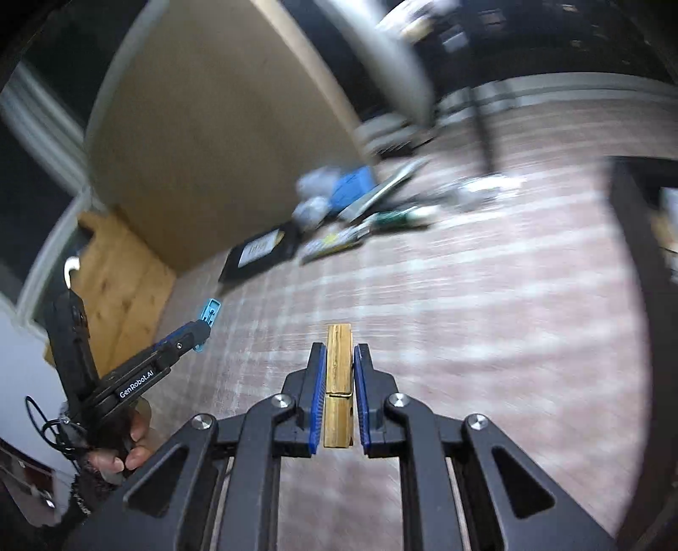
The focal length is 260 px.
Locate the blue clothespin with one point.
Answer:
(209, 312)

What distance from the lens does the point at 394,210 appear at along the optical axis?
26.8 cm

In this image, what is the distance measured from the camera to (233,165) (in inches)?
12.95

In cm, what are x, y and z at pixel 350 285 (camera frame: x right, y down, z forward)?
(1.1, 0.0, 24.9)

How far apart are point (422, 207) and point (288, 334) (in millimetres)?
187

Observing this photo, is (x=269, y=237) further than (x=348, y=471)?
Yes

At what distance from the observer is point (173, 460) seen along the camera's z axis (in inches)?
1.90

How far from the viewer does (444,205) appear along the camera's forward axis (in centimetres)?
23.5

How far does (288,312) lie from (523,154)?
0.323 m

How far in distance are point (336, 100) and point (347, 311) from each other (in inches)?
9.42

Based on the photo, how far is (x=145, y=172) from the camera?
348 mm

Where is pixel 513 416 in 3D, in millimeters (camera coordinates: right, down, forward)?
(105, 79, 115)

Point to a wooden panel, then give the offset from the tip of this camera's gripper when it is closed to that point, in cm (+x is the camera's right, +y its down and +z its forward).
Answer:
(123, 288), offset (-53.2, -2.8, 34.6)

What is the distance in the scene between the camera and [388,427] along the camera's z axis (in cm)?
7.1

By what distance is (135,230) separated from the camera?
487 millimetres

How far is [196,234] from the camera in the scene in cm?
46.0

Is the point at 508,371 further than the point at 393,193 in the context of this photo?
No

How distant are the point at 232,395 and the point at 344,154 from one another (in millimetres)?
310

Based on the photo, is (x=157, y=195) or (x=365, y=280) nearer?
(x=365, y=280)

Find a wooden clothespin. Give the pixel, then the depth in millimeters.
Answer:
[338, 365], 112 millimeters
